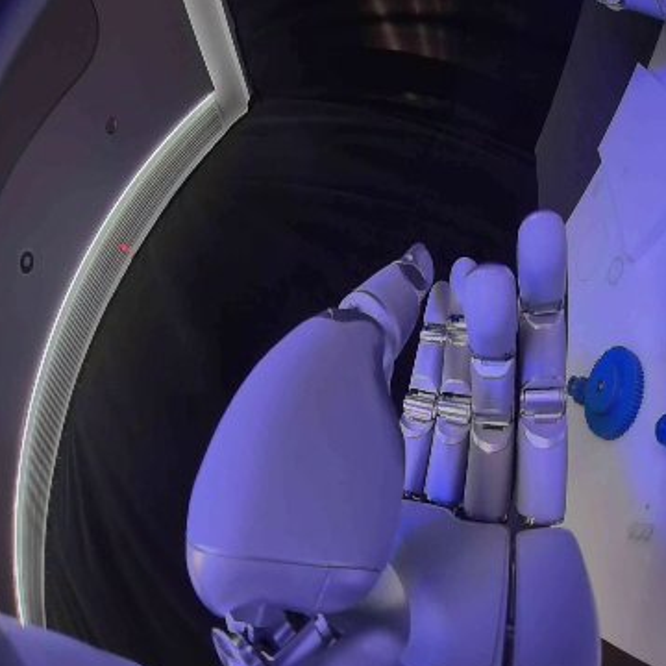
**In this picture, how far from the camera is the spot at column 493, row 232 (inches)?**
I'd estimate 22.3 inches.

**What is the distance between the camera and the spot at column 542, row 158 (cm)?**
Close to 42.1 centimeters.

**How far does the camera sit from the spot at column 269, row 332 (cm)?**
Estimated at 67.3 centimeters.

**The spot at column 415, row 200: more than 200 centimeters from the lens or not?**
nope

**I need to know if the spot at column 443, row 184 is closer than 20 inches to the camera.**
nope

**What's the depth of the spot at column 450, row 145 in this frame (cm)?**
Estimated at 70.5 centimeters.

